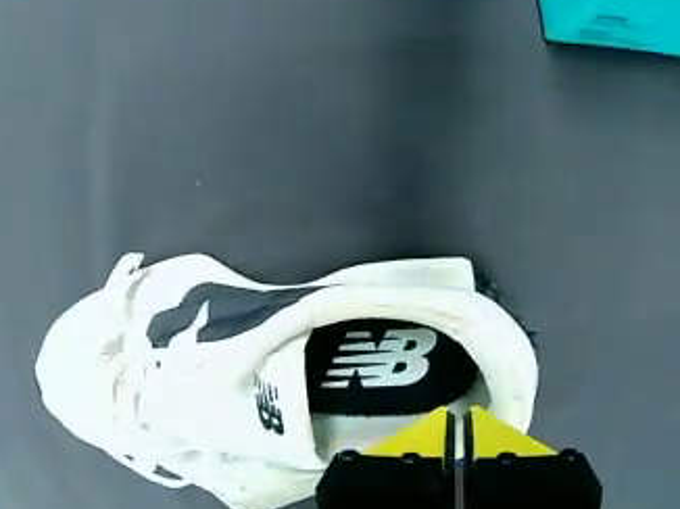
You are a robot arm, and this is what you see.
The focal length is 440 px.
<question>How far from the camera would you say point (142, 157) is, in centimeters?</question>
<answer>around 25.8 cm</answer>
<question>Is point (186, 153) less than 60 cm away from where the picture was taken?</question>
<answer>yes</answer>
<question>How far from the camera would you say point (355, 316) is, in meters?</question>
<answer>around 0.169 m</answer>
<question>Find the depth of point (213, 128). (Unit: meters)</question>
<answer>around 0.252 m</answer>
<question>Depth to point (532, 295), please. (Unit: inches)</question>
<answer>around 9.4 in</answer>
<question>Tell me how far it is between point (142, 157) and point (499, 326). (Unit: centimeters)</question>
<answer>around 23.2 cm</answer>
